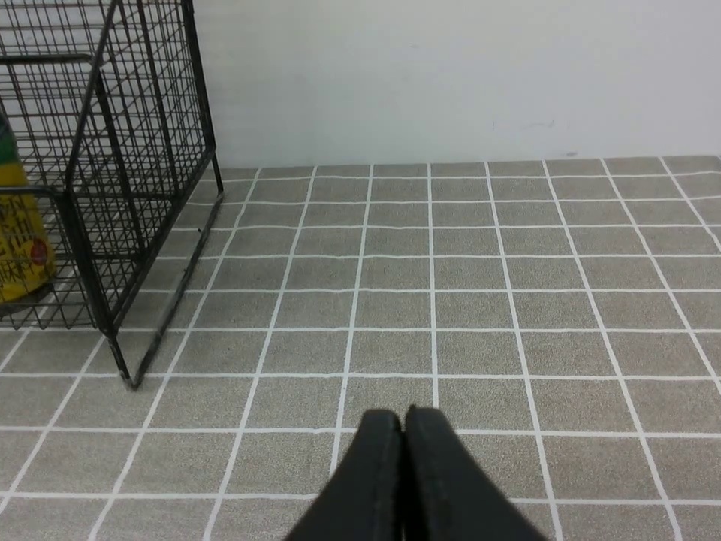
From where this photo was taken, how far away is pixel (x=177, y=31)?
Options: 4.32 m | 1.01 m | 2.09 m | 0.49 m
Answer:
0.49 m
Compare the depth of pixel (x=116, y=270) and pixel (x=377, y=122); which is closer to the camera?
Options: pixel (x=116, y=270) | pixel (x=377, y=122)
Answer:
pixel (x=116, y=270)
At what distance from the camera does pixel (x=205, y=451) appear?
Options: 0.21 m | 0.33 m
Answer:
0.33 m
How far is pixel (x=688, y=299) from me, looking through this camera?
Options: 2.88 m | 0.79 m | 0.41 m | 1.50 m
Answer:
0.41 m
